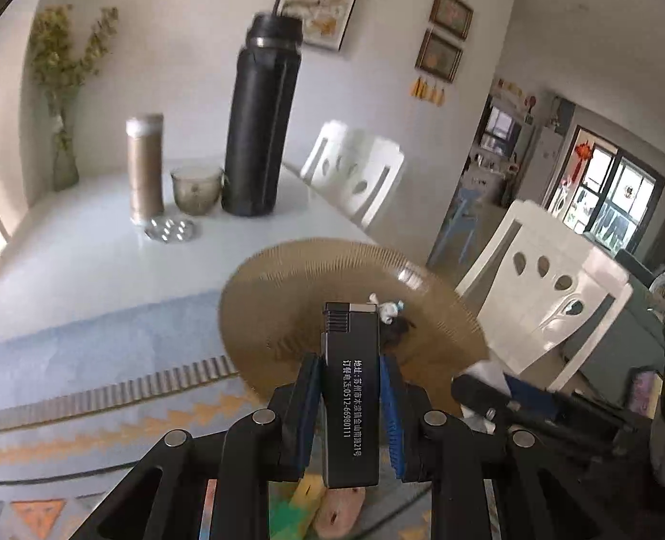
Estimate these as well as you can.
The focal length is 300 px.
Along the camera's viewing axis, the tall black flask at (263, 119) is 428 mm out.
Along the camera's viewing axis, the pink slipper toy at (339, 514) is 164 mm out.
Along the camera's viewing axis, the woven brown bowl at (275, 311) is 313 mm out.
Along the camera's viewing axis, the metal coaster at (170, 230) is 450 mm out.
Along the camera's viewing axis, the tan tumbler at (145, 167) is 408 mm out.
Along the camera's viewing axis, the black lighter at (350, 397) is 107 mm out.
